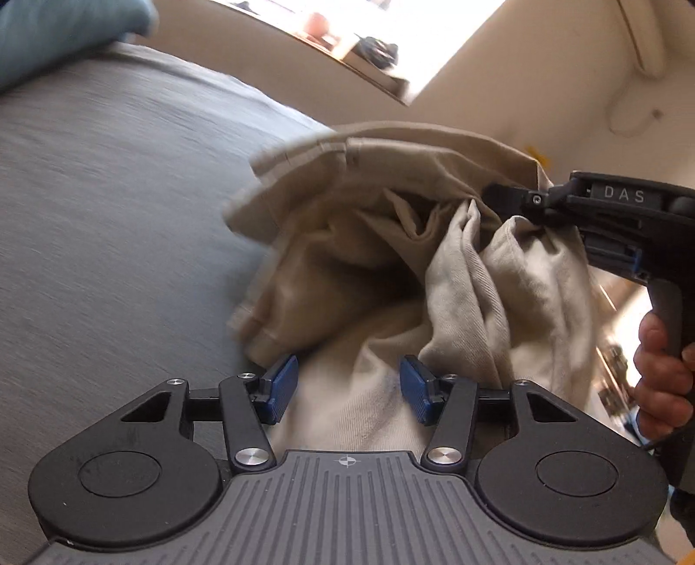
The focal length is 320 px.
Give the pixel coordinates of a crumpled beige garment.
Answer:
[390,226]

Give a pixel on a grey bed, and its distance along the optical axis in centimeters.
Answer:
(108,208), 17.1 centimeters

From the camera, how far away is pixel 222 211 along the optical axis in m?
0.249

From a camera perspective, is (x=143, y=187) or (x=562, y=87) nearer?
(x=143, y=187)

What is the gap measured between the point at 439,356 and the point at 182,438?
0.091 metres

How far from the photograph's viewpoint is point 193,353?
6.15 inches

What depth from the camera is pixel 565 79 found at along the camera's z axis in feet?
4.058

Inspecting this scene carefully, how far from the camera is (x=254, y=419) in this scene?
0.078 metres

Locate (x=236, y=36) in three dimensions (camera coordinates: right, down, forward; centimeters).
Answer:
(-43.1, -94.1, 91.5)

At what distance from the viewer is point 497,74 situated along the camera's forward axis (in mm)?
1228

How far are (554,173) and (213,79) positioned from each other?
1993mm

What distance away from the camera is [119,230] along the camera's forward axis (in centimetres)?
16.8

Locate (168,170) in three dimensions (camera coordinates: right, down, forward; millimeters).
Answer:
(-156, -97, 236)

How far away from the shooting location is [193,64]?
1.531 feet

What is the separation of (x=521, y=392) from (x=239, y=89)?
2.070ft

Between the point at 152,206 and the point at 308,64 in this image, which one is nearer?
the point at 152,206

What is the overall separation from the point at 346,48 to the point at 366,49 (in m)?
0.093

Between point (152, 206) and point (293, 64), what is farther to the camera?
point (293, 64)

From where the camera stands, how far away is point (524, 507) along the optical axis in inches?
1.70
